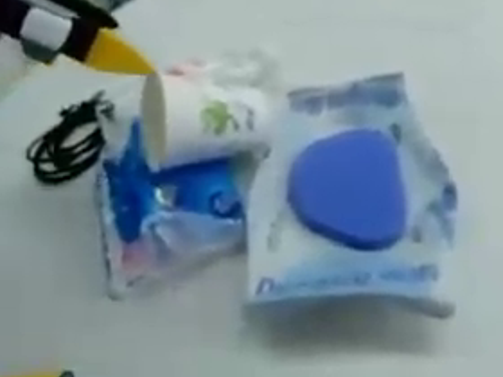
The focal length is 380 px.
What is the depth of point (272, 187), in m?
0.250
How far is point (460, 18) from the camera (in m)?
0.439
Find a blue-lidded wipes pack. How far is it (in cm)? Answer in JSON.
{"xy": [302, 261], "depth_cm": 20.4}
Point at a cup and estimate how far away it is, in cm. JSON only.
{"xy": [198, 119], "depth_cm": 23.6}
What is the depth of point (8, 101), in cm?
51.5
